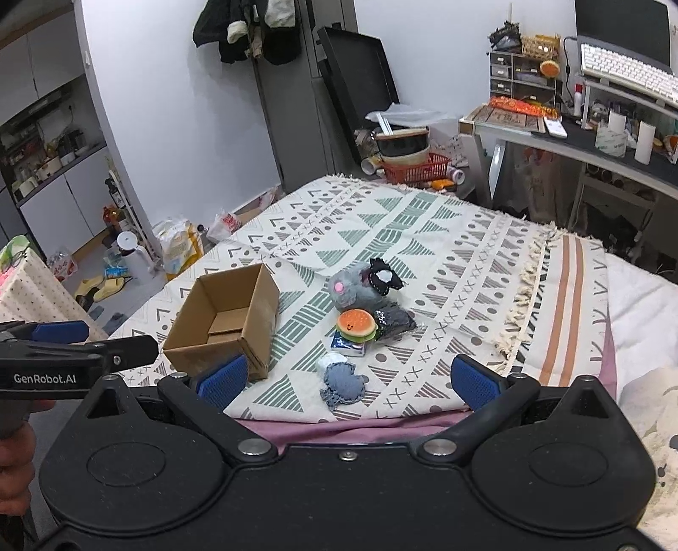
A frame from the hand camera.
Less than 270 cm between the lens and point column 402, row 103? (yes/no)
yes
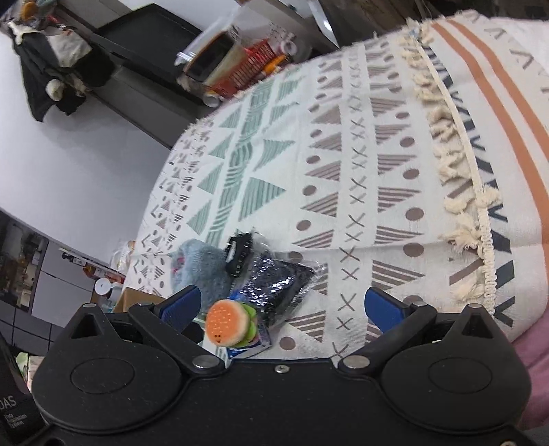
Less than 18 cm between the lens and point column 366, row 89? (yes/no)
no
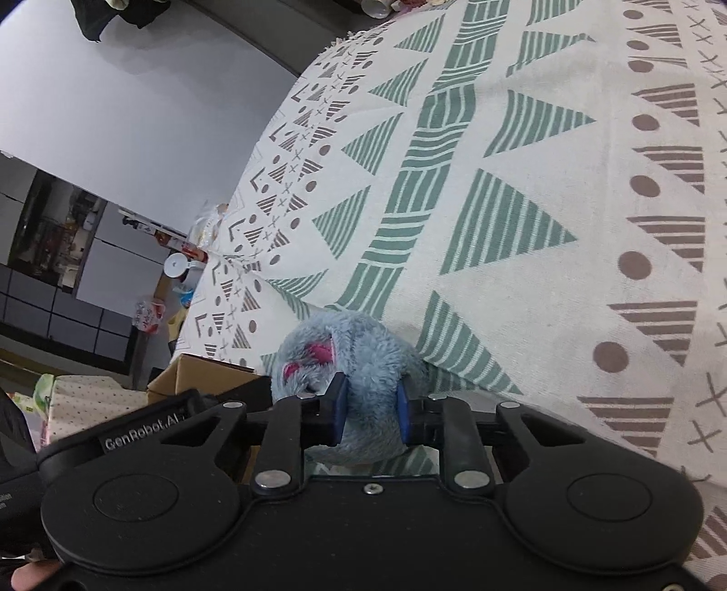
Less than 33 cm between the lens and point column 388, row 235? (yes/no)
yes
